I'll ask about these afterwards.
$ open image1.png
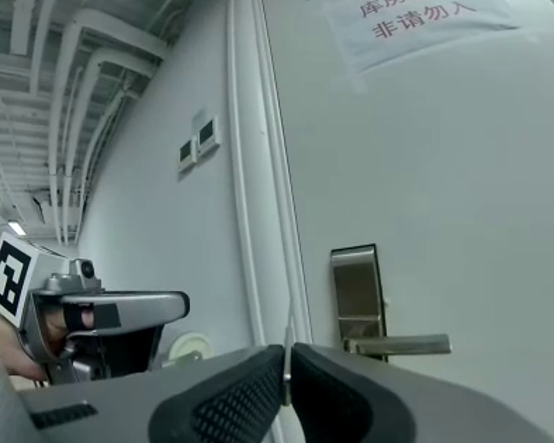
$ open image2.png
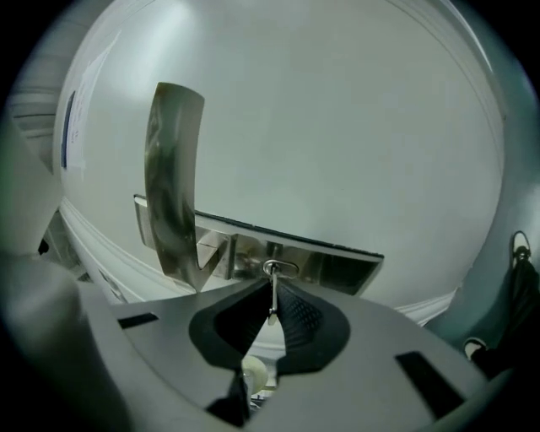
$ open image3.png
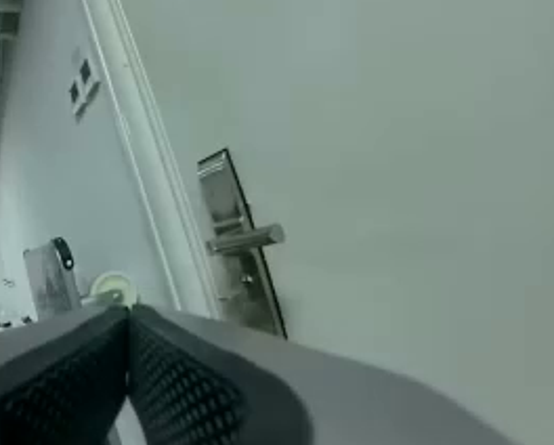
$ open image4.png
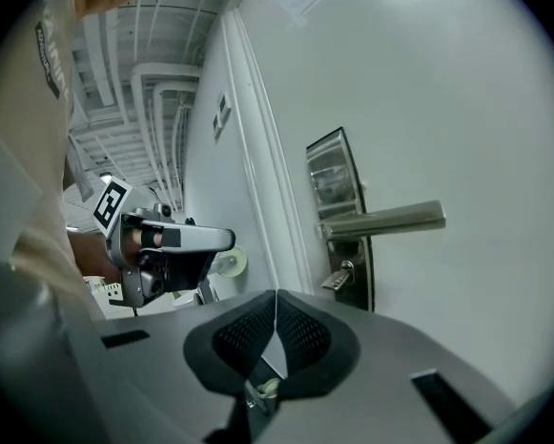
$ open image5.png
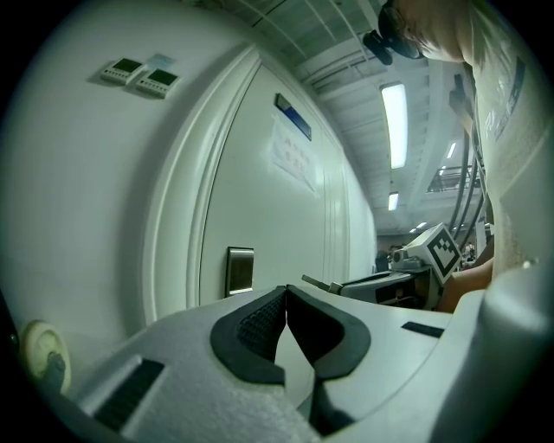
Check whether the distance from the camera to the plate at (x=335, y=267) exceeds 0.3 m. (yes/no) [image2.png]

no

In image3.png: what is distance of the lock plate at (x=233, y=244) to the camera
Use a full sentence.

By my estimate, the lock plate at (x=233, y=244) is 0.427 m from the camera.

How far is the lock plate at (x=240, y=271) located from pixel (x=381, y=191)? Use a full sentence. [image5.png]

The direct distance between the lock plate at (x=240, y=271) and pixel (x=381, y=191) works out to 3.338 m.

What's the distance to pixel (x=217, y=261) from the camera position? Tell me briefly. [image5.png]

The range from the camera to pixel (x=217, y=261) is 0.266 m.

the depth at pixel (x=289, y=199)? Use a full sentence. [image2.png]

The estimated depth of pixel (x=289, y=199) from the camera is 0.114 m.

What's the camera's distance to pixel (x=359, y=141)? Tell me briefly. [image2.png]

The camera is separated from pixel (x=359, y=141) by 0.092 m.

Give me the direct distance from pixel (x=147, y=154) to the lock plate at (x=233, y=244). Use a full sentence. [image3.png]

A straight line from pixel (x=147, y=154) to the lock plate at (x=233, y=244) would be 0.270 m long.

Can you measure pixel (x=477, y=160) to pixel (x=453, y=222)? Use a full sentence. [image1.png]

The actual distance between pixel (x=477, y=160) and pixel (x=453, y=222) is close to 0.087 m.

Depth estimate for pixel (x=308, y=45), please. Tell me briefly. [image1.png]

Pixel (x=308, y=45) is at a depth of 0.377 m.

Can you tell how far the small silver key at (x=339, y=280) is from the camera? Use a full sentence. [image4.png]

The image puts the small silver key at (x=339, y=280) at a depth of 0.177 m.

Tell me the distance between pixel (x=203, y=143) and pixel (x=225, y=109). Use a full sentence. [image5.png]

A straight line from pixel (x=203, y=143) to pixel (x=225, y=109) would be 0.143 m long.

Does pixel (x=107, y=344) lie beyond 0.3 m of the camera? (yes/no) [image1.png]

no

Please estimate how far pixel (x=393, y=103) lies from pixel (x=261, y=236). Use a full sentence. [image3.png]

The actual distance between pixel (x=393, y=103) and pixel (x=261, y=236) is close to 0.200 m.

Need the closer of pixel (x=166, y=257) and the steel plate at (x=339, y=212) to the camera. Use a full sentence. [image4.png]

Looking at pixel (x=166, y=257) and the steel plate at (x=339, y=212), what sits nearer the lens is pixel (x=166, y=257).

